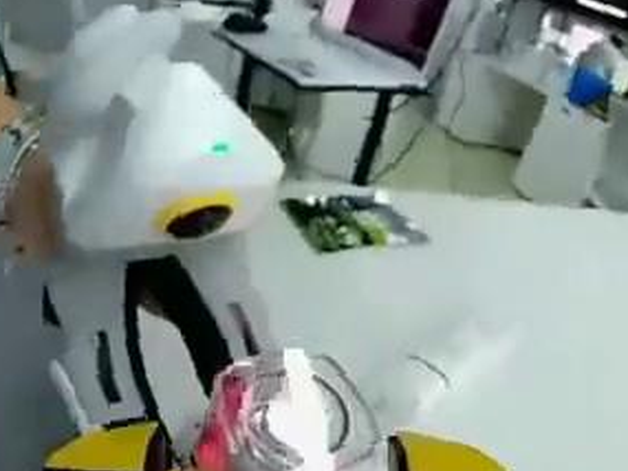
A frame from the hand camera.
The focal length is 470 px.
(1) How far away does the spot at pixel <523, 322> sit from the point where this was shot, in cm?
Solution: 46.1
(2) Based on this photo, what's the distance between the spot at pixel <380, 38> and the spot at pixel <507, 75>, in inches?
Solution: 114.3
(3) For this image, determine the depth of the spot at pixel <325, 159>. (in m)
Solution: 2.172
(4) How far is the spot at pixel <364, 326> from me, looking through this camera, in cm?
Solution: 40.2
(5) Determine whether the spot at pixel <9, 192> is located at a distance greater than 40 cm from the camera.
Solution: Nope
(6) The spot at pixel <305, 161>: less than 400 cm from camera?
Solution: Yep
